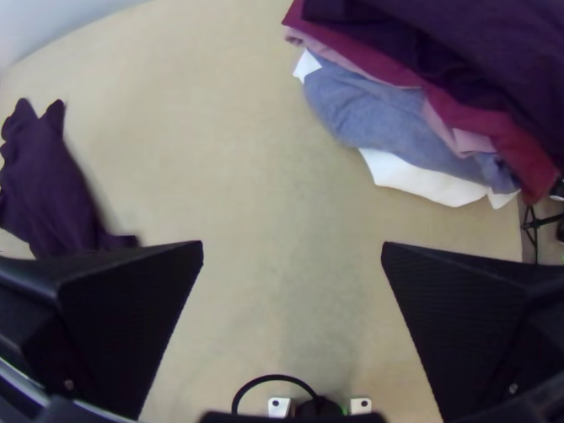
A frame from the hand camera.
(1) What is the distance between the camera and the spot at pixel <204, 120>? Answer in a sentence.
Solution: The spot at pixel <204, 120> lies at roughly 35.7 centimetres from the camera.
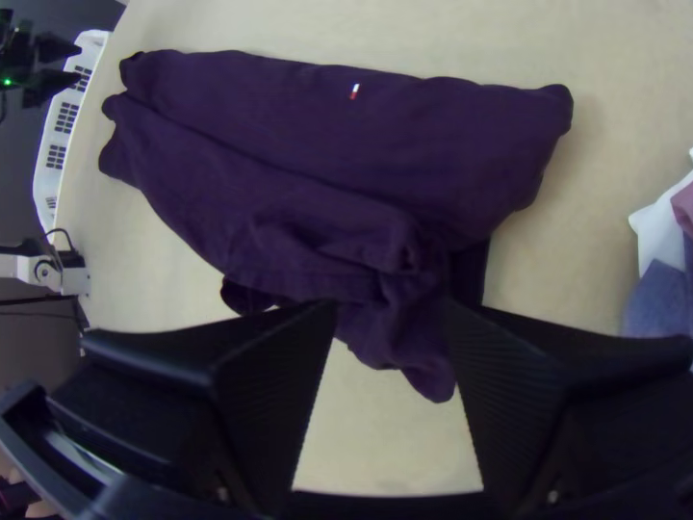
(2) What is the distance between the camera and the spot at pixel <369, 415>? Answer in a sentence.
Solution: The spot at pixel <369, 415> lies at roughly 25.9 centimetres from the camera.
